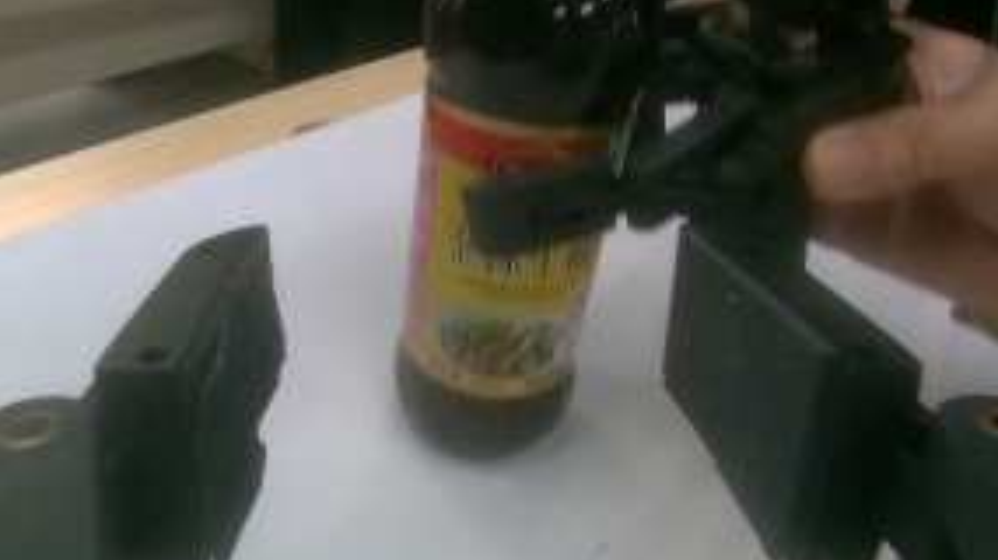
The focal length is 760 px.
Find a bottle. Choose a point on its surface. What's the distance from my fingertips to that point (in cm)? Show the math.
Where the fingertips would meet: pixel (464, 285), depth ≈ 11.4 cm
Bottle: pixel (541, 5), depth ≈ 18.6 cm
Forward = object depth − fingertip depth = 18.6 − 11.4 = 7.2 cm
Right of the fingertips ≈ 2.5 cm
Down from the fingertips ≈ -6.4 cm
Straight-line distance = √(forward² + right² + down²) = √(7.2² + 2.5² + (-6.4)²) = 10.0 cm
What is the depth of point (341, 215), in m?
0.41
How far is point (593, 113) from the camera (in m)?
0.20
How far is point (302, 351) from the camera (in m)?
0.32
